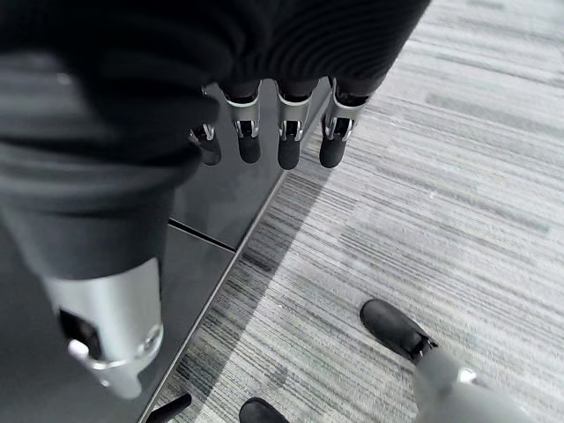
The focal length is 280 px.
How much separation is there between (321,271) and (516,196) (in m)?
0.40

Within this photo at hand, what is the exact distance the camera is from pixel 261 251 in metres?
0.62

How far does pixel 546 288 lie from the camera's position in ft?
1.60

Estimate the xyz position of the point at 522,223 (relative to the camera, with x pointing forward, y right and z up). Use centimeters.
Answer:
(52.3, 47.4, 0.3)

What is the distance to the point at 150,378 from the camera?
1.085 ft

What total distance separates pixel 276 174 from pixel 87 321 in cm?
31.9

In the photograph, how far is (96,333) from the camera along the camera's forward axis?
0.07m

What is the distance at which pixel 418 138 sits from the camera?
0.61 meters

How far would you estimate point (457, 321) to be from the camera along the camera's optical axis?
50.3 centimetres

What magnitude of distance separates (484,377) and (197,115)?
627 mm

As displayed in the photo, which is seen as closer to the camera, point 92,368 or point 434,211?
point 92,368

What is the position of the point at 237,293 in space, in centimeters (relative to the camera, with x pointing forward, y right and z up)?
(60.5, -6.6, -14.8)

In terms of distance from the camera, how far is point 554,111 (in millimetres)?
566

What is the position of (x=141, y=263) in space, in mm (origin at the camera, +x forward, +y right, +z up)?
(68, -30, -9)

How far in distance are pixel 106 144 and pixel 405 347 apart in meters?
0.55

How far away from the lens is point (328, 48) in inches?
2.69

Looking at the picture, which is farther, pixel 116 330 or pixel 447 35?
pixel 447 35

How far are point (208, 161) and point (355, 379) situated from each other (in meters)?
0.51

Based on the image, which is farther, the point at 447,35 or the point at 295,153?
the point at 447,35

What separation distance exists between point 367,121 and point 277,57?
0.66 meters

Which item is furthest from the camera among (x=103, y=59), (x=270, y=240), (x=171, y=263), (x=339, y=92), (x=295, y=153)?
(x=270, y=240)

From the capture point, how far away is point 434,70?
65.5 cm

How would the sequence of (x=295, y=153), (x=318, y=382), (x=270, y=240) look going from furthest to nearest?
(x=270, y=240) → (x=318, y=382) → (x=295, y=153)
